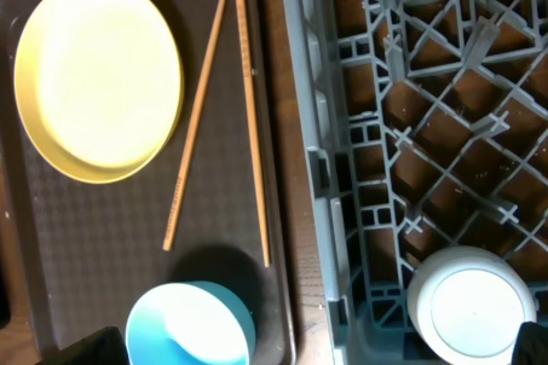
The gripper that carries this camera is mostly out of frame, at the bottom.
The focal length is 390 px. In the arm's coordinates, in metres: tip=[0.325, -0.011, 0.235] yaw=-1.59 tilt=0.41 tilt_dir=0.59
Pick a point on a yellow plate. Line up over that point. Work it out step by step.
Yellow plate: at (96, 61)
Where the gripper would land: (383, 233)
Offset right in the image ≈ -0.275 m
Offset up in the image ≈ 0.156 m
Image right, in the arm's axes = (cos(yaw), sin(yaw)) = (cos(-1.59), sin(-1.59)) = (-0.019, -1.000)
Image up, in the arm's axes = (-sin(yaw), cos(yaw)) = (1.000, -0.019)
Move = offset right · image right + offset up · image up = -0.275 · (-0.019, -1.000) + 0.156 · (1.000, -0.019) = (0.161, 0.272) m
Target = tip + move = (0.325, -0.011) + (0.161, 0.272) = (0.486, 0.261) m
Length of the move = √(0.161² + 0.272²) = 0.316 m
Already lined up (within 0.02 m)? 0.316 ≥ 0.02, so no
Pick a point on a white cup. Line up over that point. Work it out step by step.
White cup: at (469, 300)
Where the gripper would land: (383, 233)
Offset right in the image ≈ 0.052 m
Offset up in the image ≈ -0.017 m
Image right, in the arm's axes = (cos(yaw), sin(yaw)) = (cos(-1.59), sin(-1.59)) = (-0.019, -1.000)
Image up, in the arm's axes = (-sin(yaw), cos(yaw)) = (1.000, -0.019)
Move = offset right · image right + offset up · image up = 0.052 · (-0.019, -1.000) + (-0.017) · (1.000, -0.019) = (-0.018, -0.052) m
Target = tip + move = (0.325, -0.011) + (-0.018, -0.052) = (0.307, -0.063) m
Length of the move = √((-0.018)² + (-0.052)²) = 0.055 m
Already lined up (within 0.02 m)? 0.055 ≥ 0.02, so no
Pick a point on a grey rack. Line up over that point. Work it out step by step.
Grey rack: at (368, 264)
Where the gripper would land: (383, 233)
Offset right in the image ≈ -0.011 m
Offset up in the image ≈ -0.026 m
Image right, in the arm's axes = (cos(yaw), sin(yaw)) = (cos(-1.59), sin(-1.59)) = (-0.019, -1.000)
Image up, in the arm's axes = (-sin(yaw), cos(yaw)) = (1.000, -0.019)
Move = offset right · image right + offset up · image up = -0.011 · (-0.019, -1.000) + (-0.026) · (1.000, -0.019) = (-0.026, 0.011) m
Target = tip + move = (0.325, -0.011) + (-0.026, 0.011) = (0.299, 0.000) m
Length of the move = √((-0.026)² + 0.011²) = 0.028 m
Already lined up (within 0.02 m)? 0.028 ≥ 0.02, so no
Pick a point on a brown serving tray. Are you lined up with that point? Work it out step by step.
Brown serving tray: at (91, 227)
Where the gripper would land: (383, 233)
Offset right in the image ≈ -0.297 m
Offset up in the image ≈ -0.008 m
Image right, in the arm's axes = (cos(yaw), sin(yaw)) = (cos(-1.59), sin(-1.59)) = (-0.019, -1.000)
Image up, in the arm's axes = (-sin(yaw), cos(yaw)) = (1.000, -0.019)
Move = offset right · image right + offset up · image up = -0.297 · (-0.019, -1.000) + (-0.008) · (1.000, -0.019) = (-0.002, 0.297) m
Target = tip + move = (0.325, -0.011) + (-0.002, 0.297) = (0.323, 0.286) m
Length of the move = √((-0.002)² + 0.297²) = 0.297 m
Lined up (within 0.02 m)? 0.297 ≥ 0.02, so no
